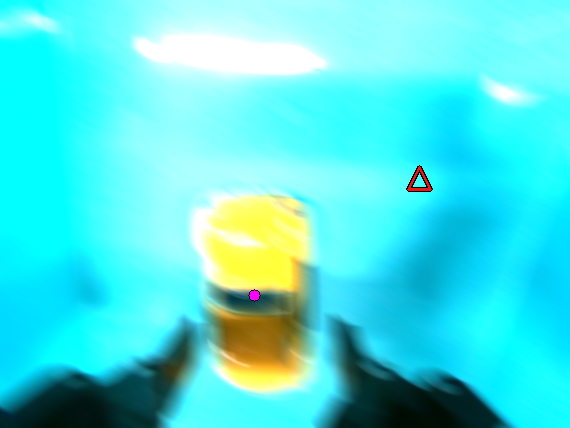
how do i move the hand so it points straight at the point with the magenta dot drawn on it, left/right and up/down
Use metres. left by 0.003 and up by 0.032
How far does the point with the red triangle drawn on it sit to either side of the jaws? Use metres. right by 0.070
